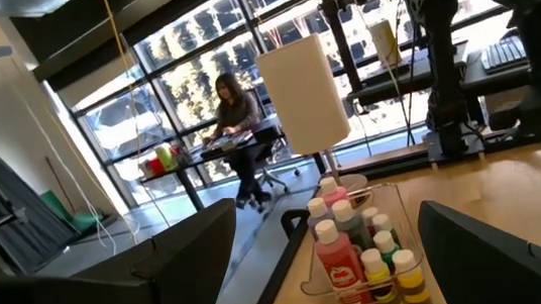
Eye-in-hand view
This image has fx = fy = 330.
Query: If the true camera distance of the white lamp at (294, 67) were mistakenly recorded as the distance of the white cap at (325, 228), would the recorded value for the white cap at (325, 228) be too high or too low?
A) too high
B) too low
Result: A
Query: If the image is covered over from the top downward, is the white lamp hidden before the white cap at (325, 228)?
A) no
B) yes
Result: B
Query: Were the photo printed and hung upside down on a wall, which of the white cap at (325, 228) or the white lamp would be seen nearer the floor?
A) the white cap
B) the white lamp
Result: B
